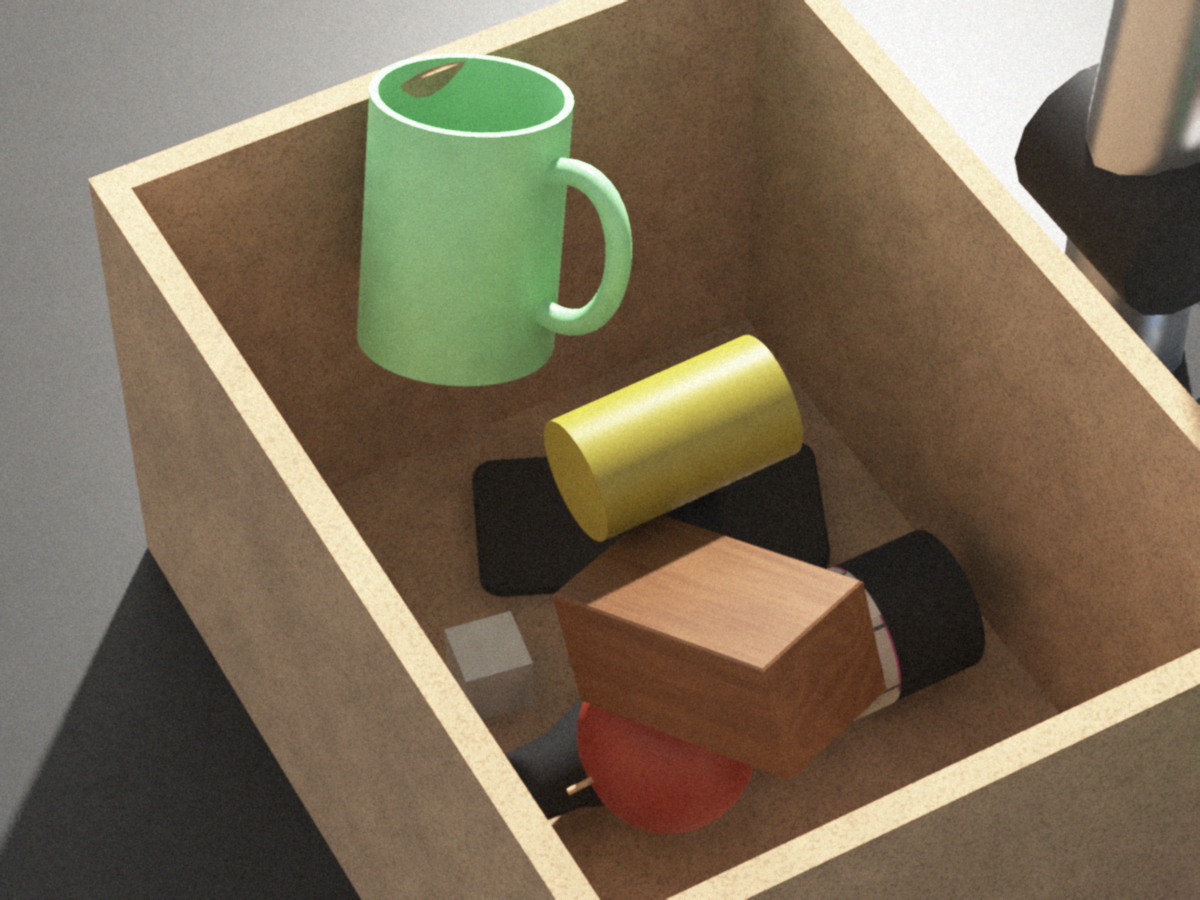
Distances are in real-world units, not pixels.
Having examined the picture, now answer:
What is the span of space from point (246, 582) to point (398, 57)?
1.384ft

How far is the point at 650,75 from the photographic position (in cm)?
143.9

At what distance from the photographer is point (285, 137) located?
1.358 metres

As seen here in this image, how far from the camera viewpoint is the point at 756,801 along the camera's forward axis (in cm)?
141.3

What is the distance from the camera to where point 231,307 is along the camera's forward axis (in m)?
1.409

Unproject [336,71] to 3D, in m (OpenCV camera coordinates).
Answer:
(-0.126, -0.181, 1.695)

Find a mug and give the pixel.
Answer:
(475, 223)

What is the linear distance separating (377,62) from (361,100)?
0.339 meters

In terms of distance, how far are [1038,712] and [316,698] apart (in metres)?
0.308

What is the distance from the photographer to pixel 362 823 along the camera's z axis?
133.4 centimetres

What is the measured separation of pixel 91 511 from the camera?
151.7 centimetres

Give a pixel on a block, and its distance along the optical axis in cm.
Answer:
[721,644], 123.4 cm

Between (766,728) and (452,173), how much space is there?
0.806 ft

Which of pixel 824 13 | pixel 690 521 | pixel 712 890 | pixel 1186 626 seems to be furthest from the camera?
pixel 690 521

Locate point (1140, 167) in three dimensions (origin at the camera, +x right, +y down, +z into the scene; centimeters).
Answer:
(21.6, -11.3, 141.4)

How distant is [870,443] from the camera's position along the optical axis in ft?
4.958

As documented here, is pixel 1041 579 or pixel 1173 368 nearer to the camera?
pixel 1041 579

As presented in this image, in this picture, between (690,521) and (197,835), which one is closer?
(197,835)

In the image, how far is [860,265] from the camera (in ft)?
4.757
